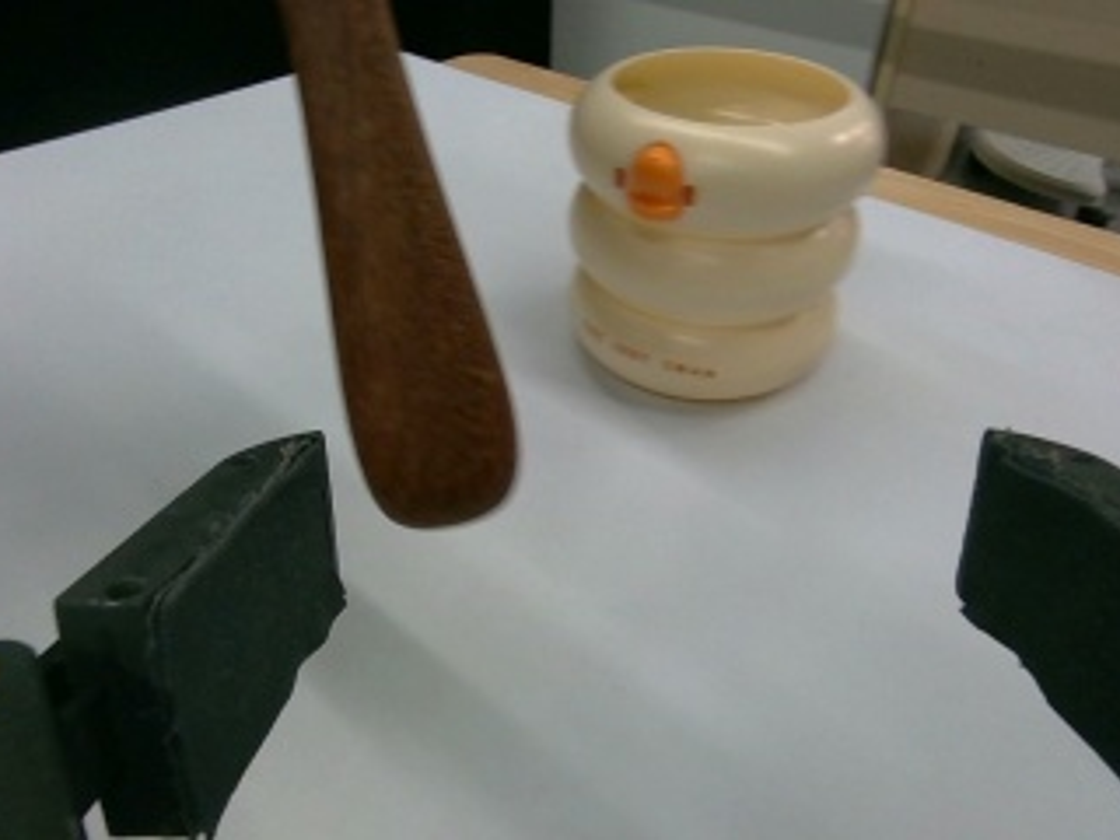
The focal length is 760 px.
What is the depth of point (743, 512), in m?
0.240
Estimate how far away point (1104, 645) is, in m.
0.077
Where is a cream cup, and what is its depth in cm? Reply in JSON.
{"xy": [726, 138], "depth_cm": 21.7}
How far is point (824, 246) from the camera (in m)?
0.250
